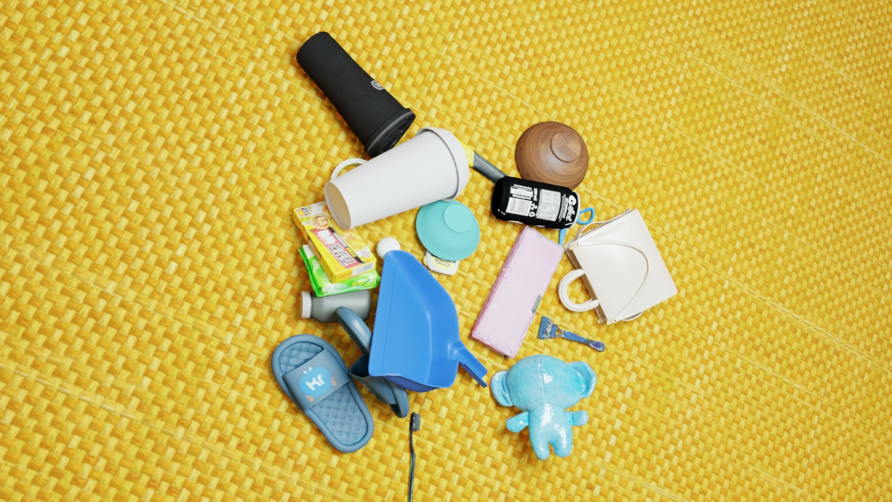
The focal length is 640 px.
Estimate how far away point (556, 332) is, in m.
1.175
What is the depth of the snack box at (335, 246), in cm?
102.8
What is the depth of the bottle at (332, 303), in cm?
103.6
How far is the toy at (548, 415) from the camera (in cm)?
110.1
